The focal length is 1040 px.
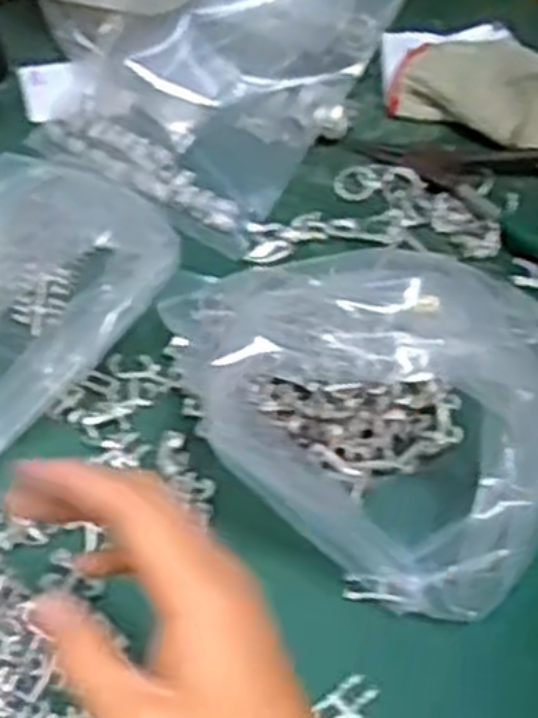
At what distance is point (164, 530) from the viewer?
0.294m

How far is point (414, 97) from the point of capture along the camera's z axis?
2.122 ft

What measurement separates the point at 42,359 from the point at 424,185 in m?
0.249

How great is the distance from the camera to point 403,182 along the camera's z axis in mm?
600

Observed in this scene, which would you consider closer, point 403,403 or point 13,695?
point 13,695

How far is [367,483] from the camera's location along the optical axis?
477 millimetres

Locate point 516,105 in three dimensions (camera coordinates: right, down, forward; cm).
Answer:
(13.9, -14.2, 62.2)

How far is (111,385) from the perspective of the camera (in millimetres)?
504

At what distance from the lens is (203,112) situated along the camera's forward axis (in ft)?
2.003

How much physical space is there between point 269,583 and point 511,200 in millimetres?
271

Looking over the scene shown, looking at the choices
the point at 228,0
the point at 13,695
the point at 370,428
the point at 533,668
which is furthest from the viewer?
the point at 228,0

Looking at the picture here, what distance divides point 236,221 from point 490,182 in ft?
0.487

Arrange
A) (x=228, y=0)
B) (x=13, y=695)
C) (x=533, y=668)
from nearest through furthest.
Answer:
1. (x=13, y=695)
2. (x=533, y=668)
3. (x=228, y=0)

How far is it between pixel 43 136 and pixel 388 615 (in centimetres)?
33.8

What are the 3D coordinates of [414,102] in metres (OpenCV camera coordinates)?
(0.086, -0.151, 0.647)

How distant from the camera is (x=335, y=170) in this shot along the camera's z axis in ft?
2.021

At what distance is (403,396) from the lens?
19.35 inches

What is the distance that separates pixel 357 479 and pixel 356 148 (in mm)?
231

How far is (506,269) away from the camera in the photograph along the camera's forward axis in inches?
22.87

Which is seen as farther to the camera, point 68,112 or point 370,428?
point 68,112

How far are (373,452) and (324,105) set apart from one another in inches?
9.14

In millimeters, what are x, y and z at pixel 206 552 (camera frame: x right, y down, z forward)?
(-18, 56, 296)
